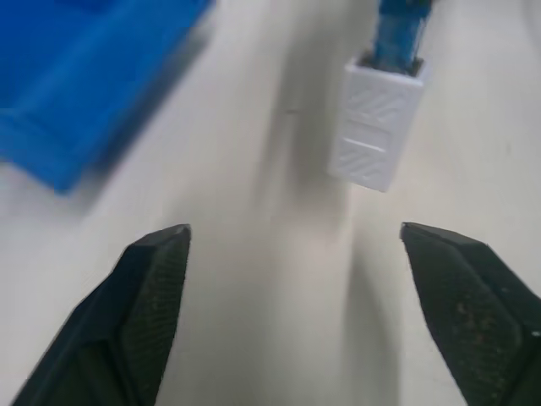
**Question:** What distance separates pixel (19, 190) from the camera?
**Answer:** Its depth is about 14.4 centimeters.

**Question:** Let me know the depth of pixel (272, 276).
**Answer:** I'd estimate 12.8 centimeters.

**Question:** Which of these is closer to the viewer: pixel (286, 364) or the white coupler at (376, 127)?
**Answer:** That's the white coupler at (376, 127).

**Question:** How far does pixel (352, 229) lie from the point of view of this shot?
**Answer:** It's about 13.7 centimeters away.

**Question:** Is pixel (351, 293) more in the foreground than pixel (409, 100)? Write 1 for yes and 0 for no.
**Answer:** 0

**Question:** I'd like to know the distance between pixel (19, 190) and pixel (351, 293).
**Answer:** Somewhere around 14.7 centimeters.

**Question:** Tell me how far into the scene pixel (304, 337) sits, measured from the camera.
**Answer:** That's 11.8 centimeters.

**Question:** What's the 3D distance the white coupler at (376, 127) to pixel (409, 100)?
**Answer:** roughly 1.1 centimeters

